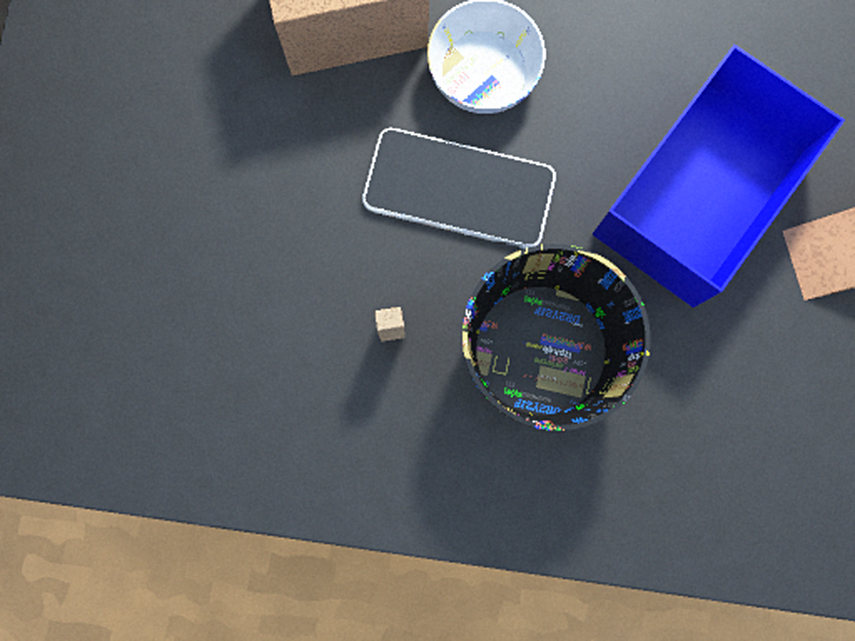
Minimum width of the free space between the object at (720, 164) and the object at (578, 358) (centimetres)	3.8
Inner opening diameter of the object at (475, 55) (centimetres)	9.1
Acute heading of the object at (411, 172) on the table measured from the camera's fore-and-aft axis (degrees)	78
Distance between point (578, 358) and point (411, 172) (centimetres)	20.2
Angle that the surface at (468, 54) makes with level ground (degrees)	0
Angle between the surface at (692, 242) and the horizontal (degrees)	0
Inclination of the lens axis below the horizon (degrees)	81
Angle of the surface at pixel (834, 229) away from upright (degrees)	58
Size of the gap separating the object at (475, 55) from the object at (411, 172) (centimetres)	2.7
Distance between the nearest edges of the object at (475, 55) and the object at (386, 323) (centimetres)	17.6
